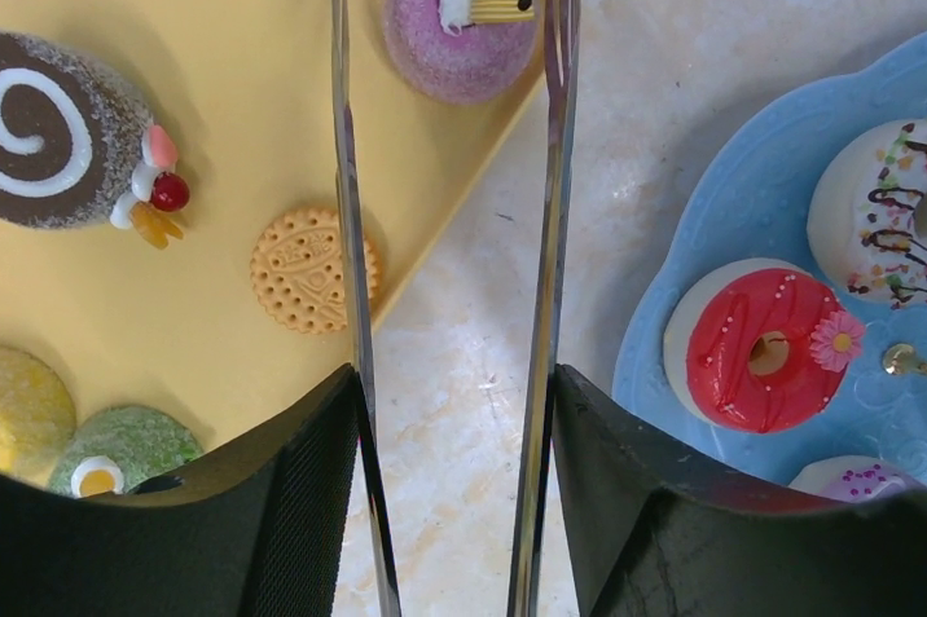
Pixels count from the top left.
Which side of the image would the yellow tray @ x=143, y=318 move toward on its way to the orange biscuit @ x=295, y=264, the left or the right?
right
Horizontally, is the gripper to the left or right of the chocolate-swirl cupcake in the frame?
right
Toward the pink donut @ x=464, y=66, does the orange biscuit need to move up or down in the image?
up
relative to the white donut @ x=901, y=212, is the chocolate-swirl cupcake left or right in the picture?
left
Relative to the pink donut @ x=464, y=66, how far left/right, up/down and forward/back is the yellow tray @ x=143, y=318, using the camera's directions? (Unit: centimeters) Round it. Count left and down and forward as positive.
[13, 8, 4]
